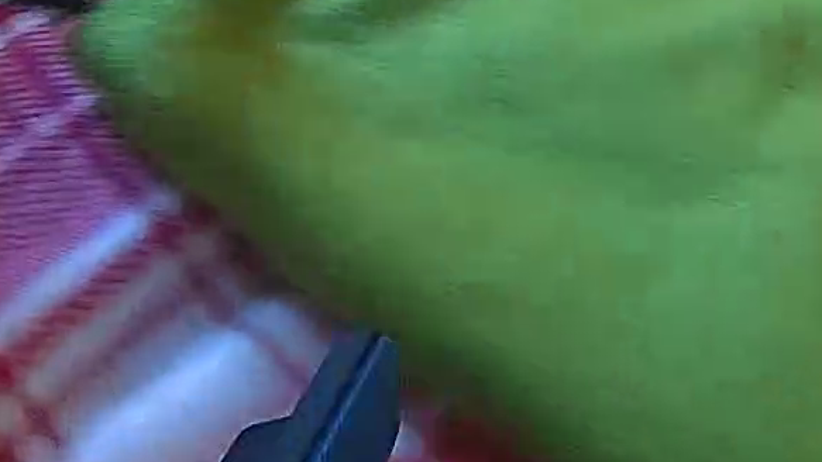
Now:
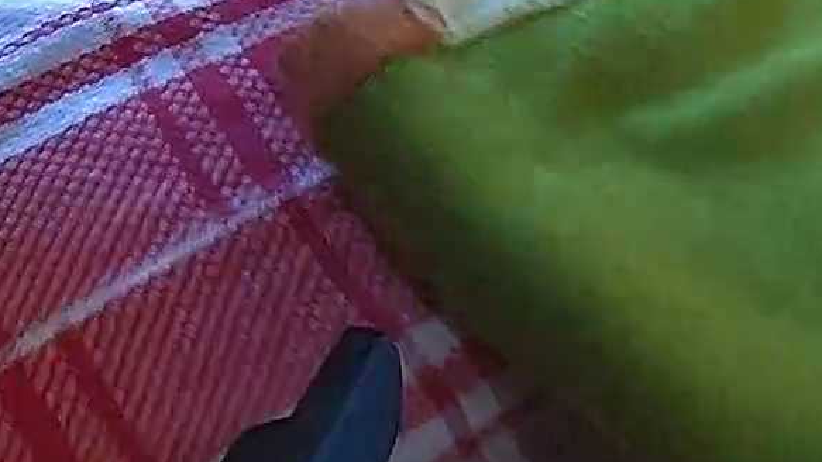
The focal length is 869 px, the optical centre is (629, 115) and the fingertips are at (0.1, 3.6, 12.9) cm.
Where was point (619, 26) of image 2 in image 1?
out of view
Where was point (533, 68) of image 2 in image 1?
out of view
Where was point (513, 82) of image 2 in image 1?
out of view
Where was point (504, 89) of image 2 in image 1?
[201, 4]
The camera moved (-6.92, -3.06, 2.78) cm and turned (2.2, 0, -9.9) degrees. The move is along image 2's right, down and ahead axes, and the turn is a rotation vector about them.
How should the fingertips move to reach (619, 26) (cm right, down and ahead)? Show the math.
Match in image 1: out of view, so can't triangulate
Depth ≈ 16.9 cm
Right of the camera = (x − centre x) × depth / focal length = (619 − 629) × 16.9 / 869 = -0.2 cm
Down from the camera = (y − centre y) × depth / focal length = (26 − 115) × 16.9 / 869 = -1.7 cm
From the fingertips = (right, down, depth) − fingertips = (-0.2, -1.7, 16.9) − (0.1, 3.6, 12.9) = (-0.3, -5.3, 4.0) cm
Is that point where the fingertips would close? no
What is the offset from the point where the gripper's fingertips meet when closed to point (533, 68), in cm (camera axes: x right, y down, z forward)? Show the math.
Match in image 1: out of view, so can't triangulate
Depth ≈ 15.9 cm
Right of the camera = (x − centre x) × depth / focal length = (533 − 629) × 15.9 / 869 = -1.8 cm
Down from the camera = (y − centre y) × depth / focal length = (68 − 115) × 15.9 / 869 = -0.9 cm
From the fingertips = (right, down, depth) − fingertips = (-1.8, -0.9, 15.9) − (0.1, 3.6, 12.9) = (-1.9, -4.5, 3.0) cm
Is that point where the fingertips would close? no
